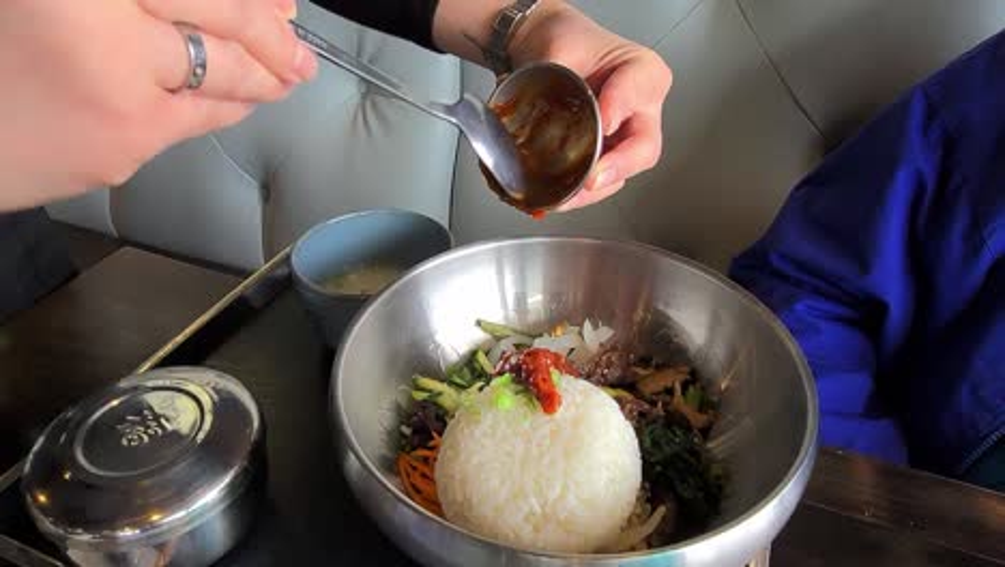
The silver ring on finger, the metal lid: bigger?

It'd be the metal lid.

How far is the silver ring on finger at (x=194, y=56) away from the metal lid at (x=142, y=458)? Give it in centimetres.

Roughly 16.4 cm in a straight line.

